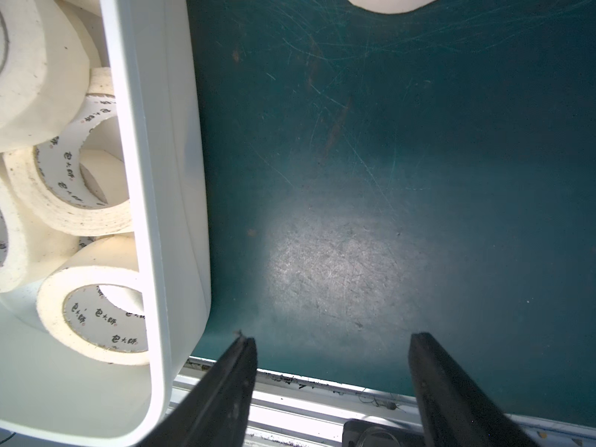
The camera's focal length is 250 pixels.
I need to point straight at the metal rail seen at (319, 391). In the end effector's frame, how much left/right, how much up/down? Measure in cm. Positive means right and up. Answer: (-0.8, -17.7)
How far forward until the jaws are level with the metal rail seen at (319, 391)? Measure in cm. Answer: 9.4
